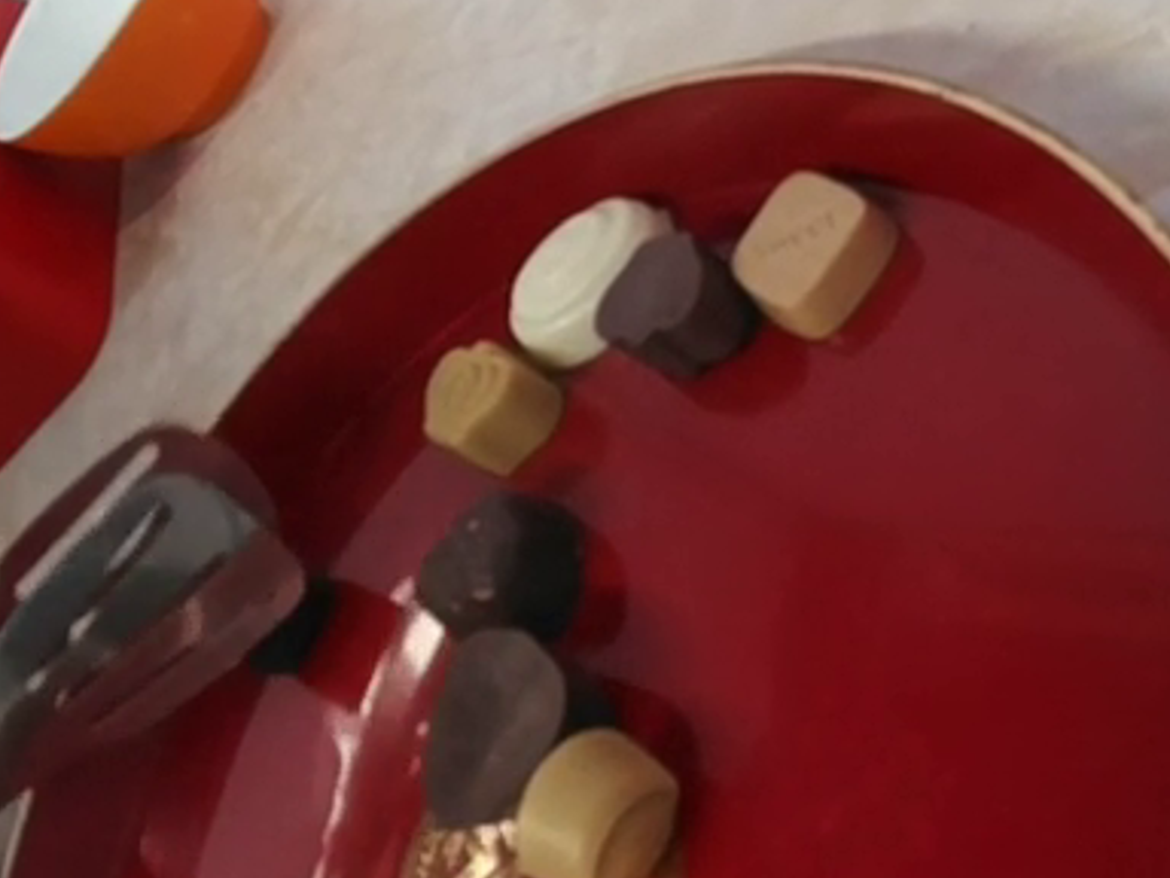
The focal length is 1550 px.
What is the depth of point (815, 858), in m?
0.22
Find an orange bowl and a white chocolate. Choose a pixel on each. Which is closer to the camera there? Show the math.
Orange bowl: pixel (138, 41), depth ~ 44.3 cm
White chocolate: pixel (580, 257), depth ~ 29.7 cm
Depths: 29.7 < 44.3
Answer: white chocolate
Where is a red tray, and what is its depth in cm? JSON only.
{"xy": [973, 614], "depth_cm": 22.2}
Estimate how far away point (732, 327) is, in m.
0.27
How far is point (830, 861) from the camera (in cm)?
21.9
